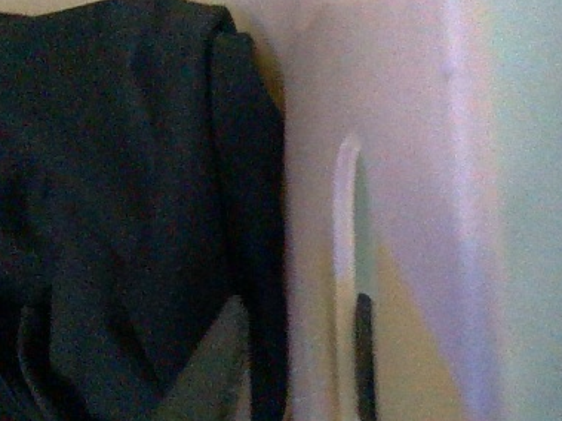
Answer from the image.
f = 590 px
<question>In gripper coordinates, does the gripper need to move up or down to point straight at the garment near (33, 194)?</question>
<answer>Down.</answer>
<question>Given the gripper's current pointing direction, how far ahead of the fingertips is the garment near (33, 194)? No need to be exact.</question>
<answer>0.09 m.</answer>
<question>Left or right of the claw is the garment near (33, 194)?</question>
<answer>Left.</answer>
